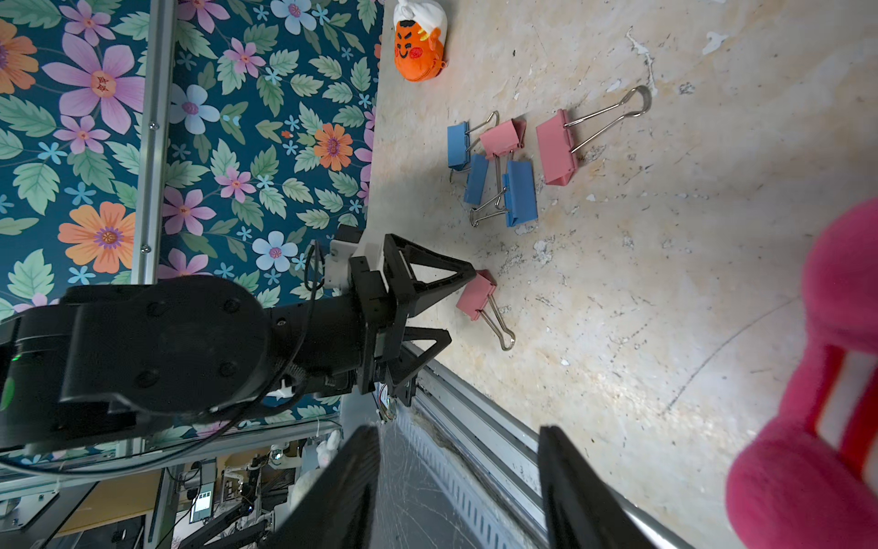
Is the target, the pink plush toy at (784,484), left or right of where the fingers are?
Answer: right
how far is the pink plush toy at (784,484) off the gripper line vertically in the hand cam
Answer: 1.1 cm down
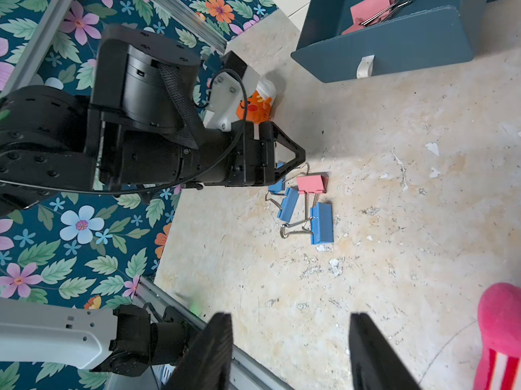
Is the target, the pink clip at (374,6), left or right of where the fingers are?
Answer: right
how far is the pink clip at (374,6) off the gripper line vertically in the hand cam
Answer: 11.4 cm up
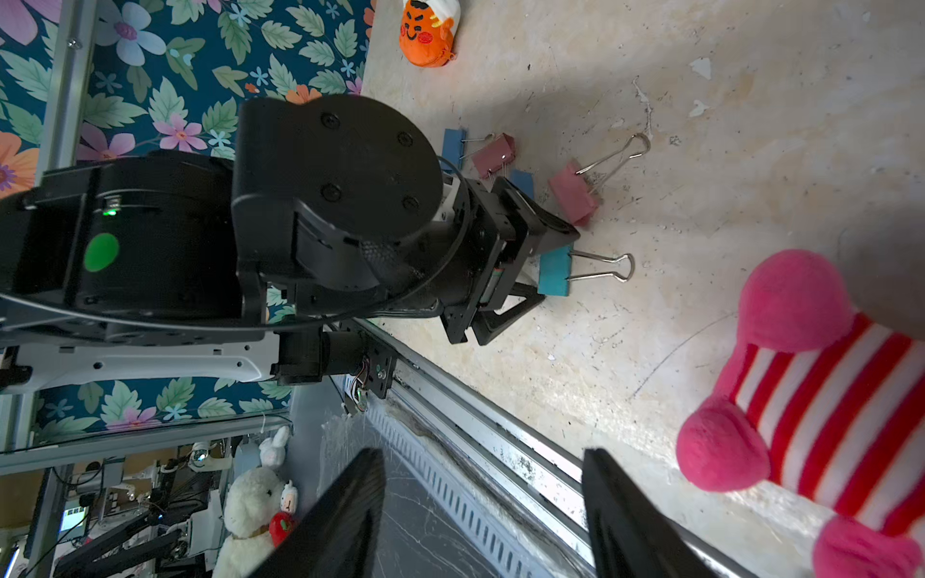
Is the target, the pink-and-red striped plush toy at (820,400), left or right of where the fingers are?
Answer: right
